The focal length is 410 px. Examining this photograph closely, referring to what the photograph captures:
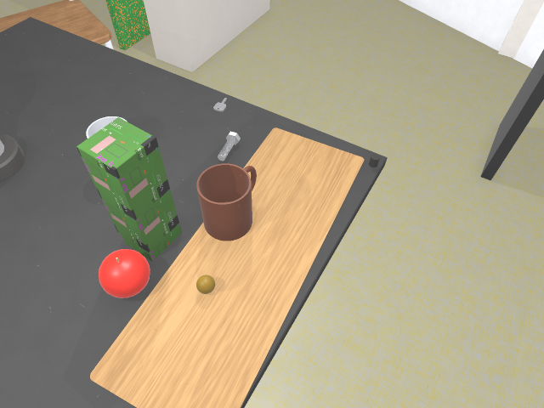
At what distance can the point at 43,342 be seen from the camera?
1.951ft

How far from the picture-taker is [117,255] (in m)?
0.610

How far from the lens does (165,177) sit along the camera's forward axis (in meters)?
0.601

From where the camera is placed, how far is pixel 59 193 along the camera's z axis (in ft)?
2.518

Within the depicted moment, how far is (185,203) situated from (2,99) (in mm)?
537

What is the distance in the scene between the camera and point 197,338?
0.600 m

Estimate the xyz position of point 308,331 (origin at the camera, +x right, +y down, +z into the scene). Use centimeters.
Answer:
(12.6, 44.3, 144.1)

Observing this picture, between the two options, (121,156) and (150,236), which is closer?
(121,156)

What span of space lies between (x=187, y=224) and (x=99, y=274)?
17.4 centimetres

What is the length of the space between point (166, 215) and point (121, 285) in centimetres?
12.4

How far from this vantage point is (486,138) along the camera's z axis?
81.63 inches

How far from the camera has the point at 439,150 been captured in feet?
6.597

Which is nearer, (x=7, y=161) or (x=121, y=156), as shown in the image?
(x=121, y=156)

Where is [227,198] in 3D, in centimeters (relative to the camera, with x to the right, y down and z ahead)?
(-8.1, -1.0, 74.6)

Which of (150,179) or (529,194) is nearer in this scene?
(150,179)

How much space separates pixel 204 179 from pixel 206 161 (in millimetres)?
157

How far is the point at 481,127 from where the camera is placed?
83.65 inches

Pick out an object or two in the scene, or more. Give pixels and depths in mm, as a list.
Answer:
- mug [223, 190]: 728 mm
- bolt [229, 144]: 827 mm
- box [133, 186]: 550 mm
- ball [206, 284]: 624 mm
